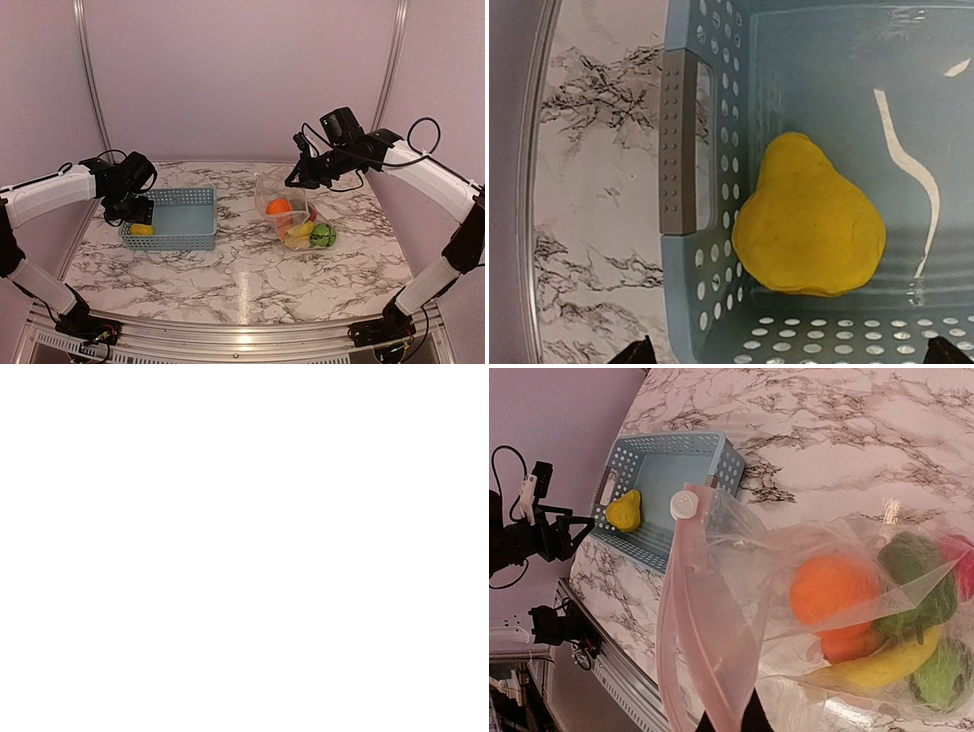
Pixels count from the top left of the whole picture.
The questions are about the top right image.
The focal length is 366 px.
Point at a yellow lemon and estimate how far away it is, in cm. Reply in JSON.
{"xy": [809, 218], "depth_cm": 15.3}
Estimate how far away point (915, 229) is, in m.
0.20
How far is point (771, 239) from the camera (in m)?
0.16
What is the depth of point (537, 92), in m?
0.27
